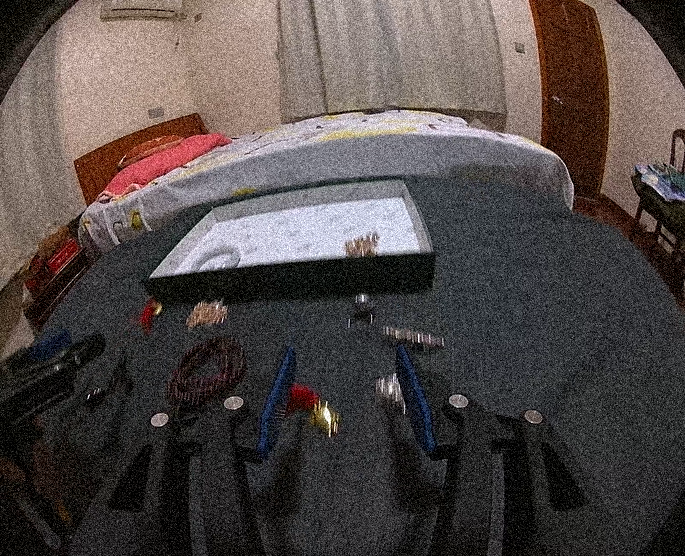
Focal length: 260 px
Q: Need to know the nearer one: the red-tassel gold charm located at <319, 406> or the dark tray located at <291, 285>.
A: Going with the red-tassel gold charm.
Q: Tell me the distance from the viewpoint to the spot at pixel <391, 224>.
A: Depth: 31.0 cm.
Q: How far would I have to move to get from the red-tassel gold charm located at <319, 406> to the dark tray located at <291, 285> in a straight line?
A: I'd say 11.5 cm.
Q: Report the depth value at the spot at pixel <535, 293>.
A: It's 19.2 cm away.
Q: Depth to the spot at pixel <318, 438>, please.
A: It's 13.4 cm away.
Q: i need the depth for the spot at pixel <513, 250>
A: It's about 24.4 cm away.
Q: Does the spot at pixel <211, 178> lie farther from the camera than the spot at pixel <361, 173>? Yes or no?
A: Yes.
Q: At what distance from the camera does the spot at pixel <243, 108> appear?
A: It's 168.9 cm away.
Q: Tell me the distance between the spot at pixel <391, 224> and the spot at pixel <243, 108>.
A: It comes to 217.3 cm.
